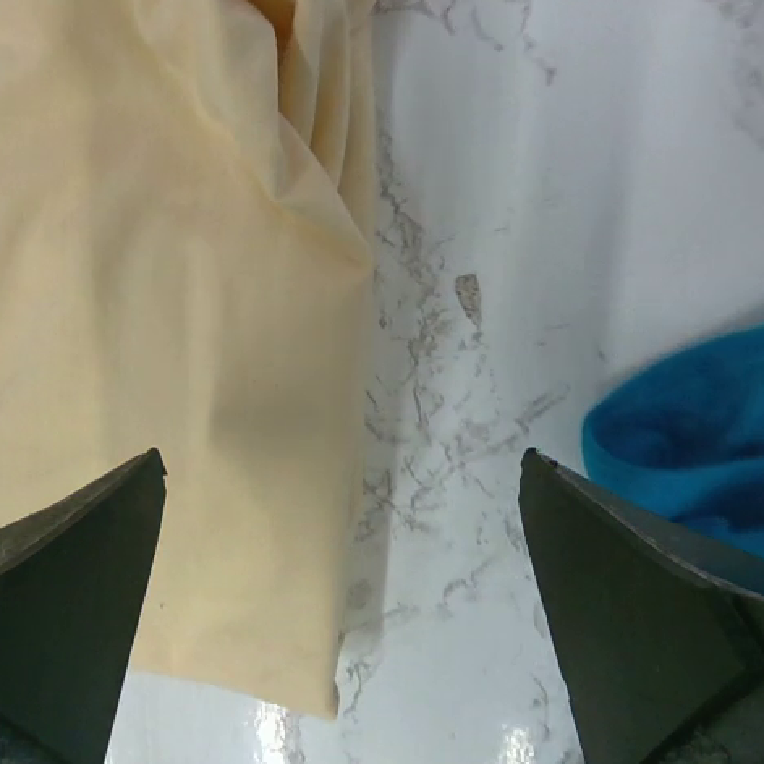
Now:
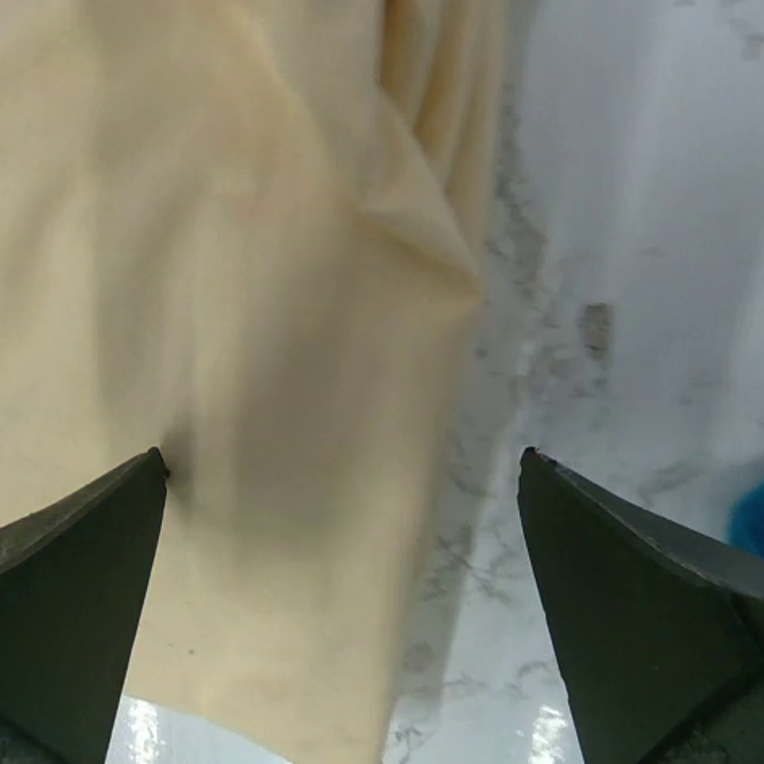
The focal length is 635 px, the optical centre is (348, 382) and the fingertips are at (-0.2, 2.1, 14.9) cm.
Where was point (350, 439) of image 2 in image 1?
[280, 397]
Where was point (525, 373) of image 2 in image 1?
[418, 335]
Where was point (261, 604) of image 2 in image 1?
[217, 551]
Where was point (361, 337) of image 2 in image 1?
[282, 313]
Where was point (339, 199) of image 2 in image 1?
[257, 201]
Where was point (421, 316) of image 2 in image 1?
[328, 292]
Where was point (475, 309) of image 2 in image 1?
[369, 279]
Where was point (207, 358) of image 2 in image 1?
[163, 341]
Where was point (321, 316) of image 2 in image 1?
[247, 298]
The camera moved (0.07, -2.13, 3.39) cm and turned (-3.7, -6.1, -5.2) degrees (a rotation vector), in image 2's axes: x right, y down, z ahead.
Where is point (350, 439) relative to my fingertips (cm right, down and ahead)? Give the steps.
Match in image 1: (280, 397)
Lens distortion: small
Corrected for the turn = (280, 397) rotated by (3.7, 6.1, 5.2) degrees = (349, 353)
Parallax in y = 353 - 439 = -86 px
Pixels from centre = 353 - 382 = -29 px
Depth = (focal length · move down - pixels from centre · move ahead) / parallax = (635 · (-2.13) - (-29) · 3.39) / (-86) = (-1352.55 - (-98.31)) / (-86) = -1254.24 / (-86) = 14.6 cm
Right of the camera = (x - centre x) · depth / focal length = (350 - 348) · 14.6 / 635 = 0.0 cm
Down from the camera = (y - centre y) · depth / focal length = (439 - 382) · 14.6 / 635 = 1.3 cm
From the fingertips = (right, down, depth) - fingertips = (0.0, 1.3, 14.6) - (-0.2, 2.1, 14.9) = (0.2, -0.8, -0.3) cm
Between the fingers? yes
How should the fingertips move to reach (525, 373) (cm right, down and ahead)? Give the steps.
Match in image 1: (418, 335)
Lens distortion: small
Corrected for the turn = (418, 335) rotated by (3.7, 6.1, 5.2) degrees = (494, 302)
Parallax in y = 302 - 373 = -71 px
Pixels from centre = 302 - 382 = -80 px
Depth = (focal length · move down - pixels from centre · move ahead) / parallax = (635 · (-2.13) - (-80) · 3.39) / (-71) = (-1352.55 - (-271.2)) / (-71) = -1081.35 / (-71) = 15.2 cm
Right of the camera = (x - centre x) · depth / focal length = (525 - 348) · 15.2 / 635 = 4.2 cm
Down from the camera = (y - centre y) · depth / focal length = (373 - 382) · 15.2 / 635 = -0.2 cm
From the fingertips = (right, down, depth) - fingertips = (4.2, -0.2, 15.2) - (-0.2, 2.1, 14.9) = (4.4, -2.3, 0.3) cm
Between the fingers? no
